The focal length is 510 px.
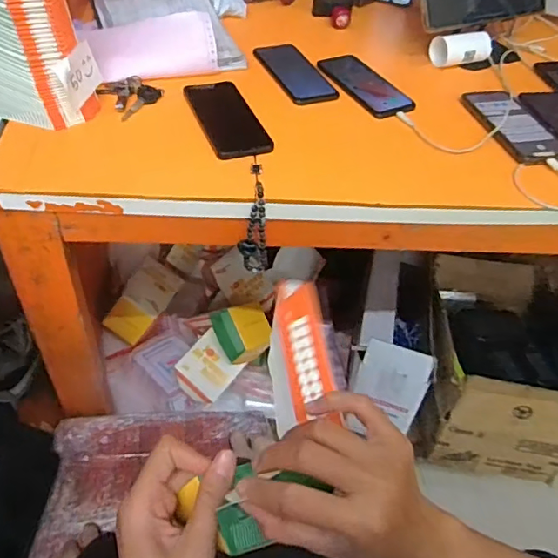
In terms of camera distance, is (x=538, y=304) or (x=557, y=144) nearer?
(x=557, y=144)

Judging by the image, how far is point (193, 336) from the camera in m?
1.20

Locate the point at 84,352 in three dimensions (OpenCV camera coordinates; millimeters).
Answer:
(-312, 114, 810)

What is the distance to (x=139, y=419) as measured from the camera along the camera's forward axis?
37.81 inches

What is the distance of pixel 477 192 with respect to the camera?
0.67m

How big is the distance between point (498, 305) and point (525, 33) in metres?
0.60

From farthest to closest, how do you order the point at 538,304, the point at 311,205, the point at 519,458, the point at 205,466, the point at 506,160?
the point at 538,304
the point at 519,458
the point at 506,160
the point at 311,205
the point at 205,466

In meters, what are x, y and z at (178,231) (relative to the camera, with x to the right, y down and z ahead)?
(-0.125, -0.060, 0.622)

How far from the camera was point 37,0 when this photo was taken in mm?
510

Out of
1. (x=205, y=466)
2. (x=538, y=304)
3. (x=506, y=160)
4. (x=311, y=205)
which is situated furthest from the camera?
(x=538, y=304)

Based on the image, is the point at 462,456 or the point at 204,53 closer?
the point at 204,53

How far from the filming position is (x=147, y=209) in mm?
584

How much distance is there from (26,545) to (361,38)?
38.64 inches

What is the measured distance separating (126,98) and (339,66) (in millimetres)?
349

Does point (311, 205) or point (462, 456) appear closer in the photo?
point (311, 205)

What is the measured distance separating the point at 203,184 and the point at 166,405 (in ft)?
1.98

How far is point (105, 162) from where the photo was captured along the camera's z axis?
0.61 meters

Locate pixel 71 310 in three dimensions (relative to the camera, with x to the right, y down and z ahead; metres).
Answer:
(-0.295, 0.042, 0.714)

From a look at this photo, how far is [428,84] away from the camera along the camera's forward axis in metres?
0.82

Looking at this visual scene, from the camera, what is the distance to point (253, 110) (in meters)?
0.69

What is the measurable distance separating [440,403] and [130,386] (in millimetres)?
649

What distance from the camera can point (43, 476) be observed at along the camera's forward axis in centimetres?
81.8

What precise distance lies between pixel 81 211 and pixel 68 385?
398 mm
